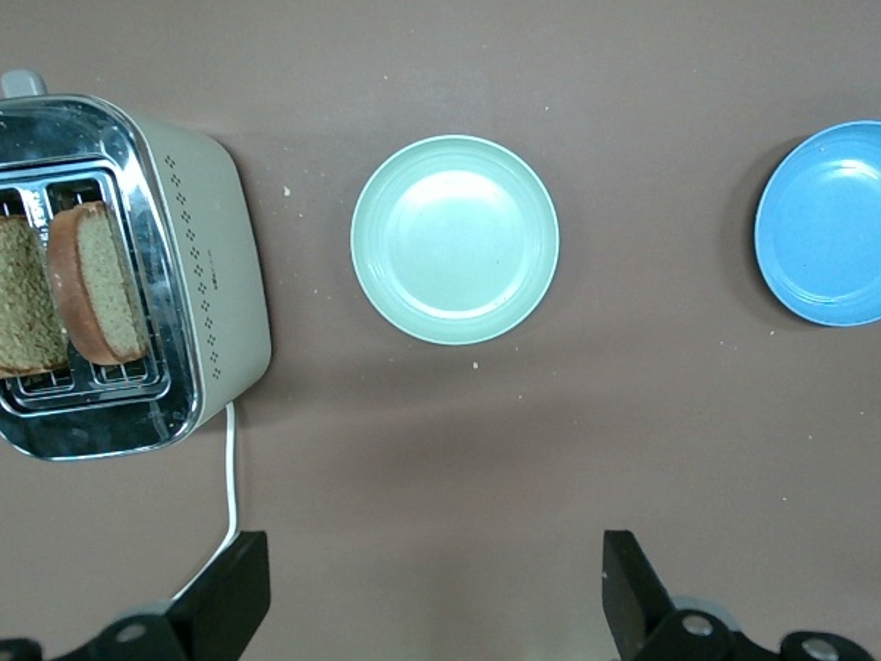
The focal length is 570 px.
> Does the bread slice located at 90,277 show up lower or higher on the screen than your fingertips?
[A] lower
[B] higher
B
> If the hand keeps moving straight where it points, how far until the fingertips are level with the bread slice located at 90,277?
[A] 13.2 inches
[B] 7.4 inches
B
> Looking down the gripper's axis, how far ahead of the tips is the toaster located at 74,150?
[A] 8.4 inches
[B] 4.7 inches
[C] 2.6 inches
A
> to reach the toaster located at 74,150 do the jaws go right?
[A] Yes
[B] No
B
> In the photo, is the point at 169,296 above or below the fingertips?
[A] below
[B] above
B
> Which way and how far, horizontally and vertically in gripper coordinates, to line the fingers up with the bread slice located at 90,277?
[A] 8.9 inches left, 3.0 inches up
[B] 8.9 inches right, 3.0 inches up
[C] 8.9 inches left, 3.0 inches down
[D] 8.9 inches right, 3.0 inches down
A
